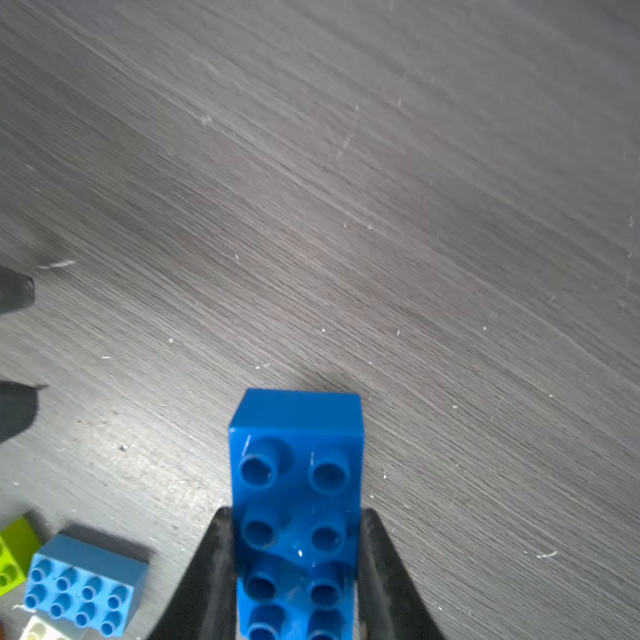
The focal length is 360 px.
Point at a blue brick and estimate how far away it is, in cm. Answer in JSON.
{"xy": [296, 438], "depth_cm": 8.0}
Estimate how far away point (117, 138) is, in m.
0.216
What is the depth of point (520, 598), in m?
0.218
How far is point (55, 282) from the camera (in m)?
0.223
